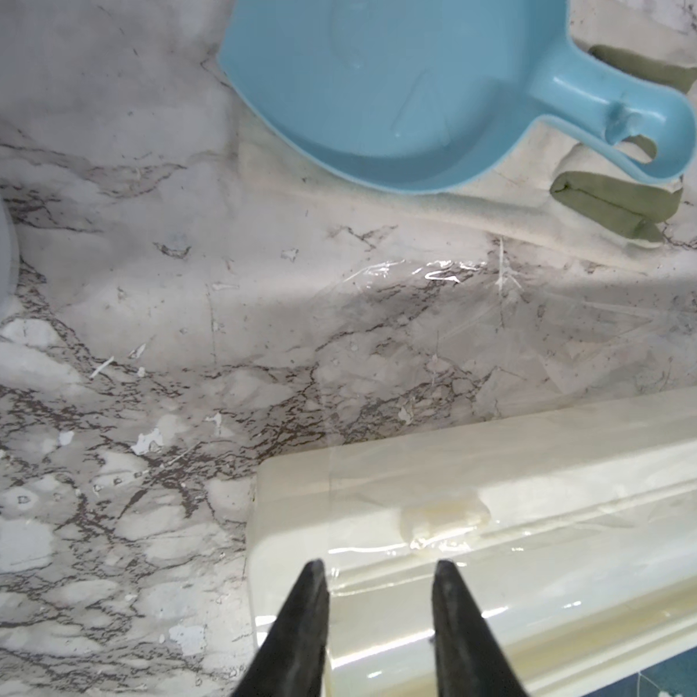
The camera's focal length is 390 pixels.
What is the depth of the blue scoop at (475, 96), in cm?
17.1
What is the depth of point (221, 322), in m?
0.176
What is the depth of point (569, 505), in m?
0.151
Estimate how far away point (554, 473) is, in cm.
15.0
